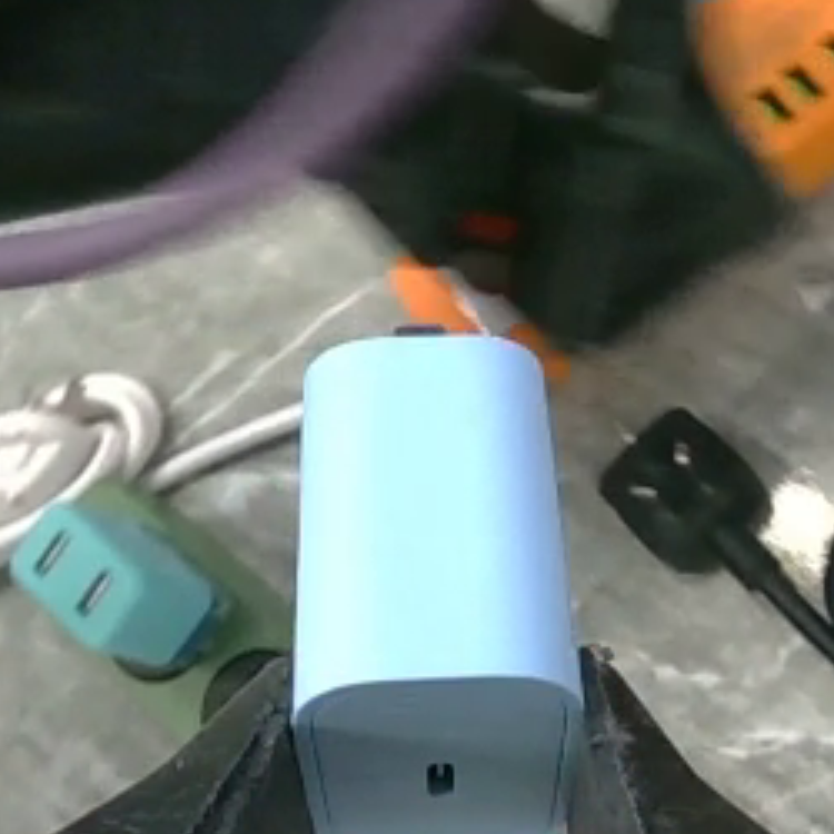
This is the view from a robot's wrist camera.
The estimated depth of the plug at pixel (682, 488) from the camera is 14 inches.
